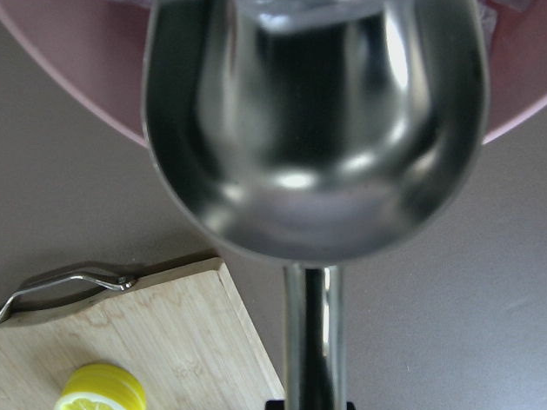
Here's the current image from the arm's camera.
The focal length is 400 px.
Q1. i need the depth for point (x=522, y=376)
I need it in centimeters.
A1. About 29 centimeters

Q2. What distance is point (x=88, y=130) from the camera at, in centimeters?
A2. About 23 centimeters

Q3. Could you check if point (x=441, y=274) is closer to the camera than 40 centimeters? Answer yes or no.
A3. Yes

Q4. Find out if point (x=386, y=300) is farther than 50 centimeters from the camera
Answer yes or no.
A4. No

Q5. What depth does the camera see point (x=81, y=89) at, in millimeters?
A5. About 138 millimeters

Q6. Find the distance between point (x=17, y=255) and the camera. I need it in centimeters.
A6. About 27 centimeters

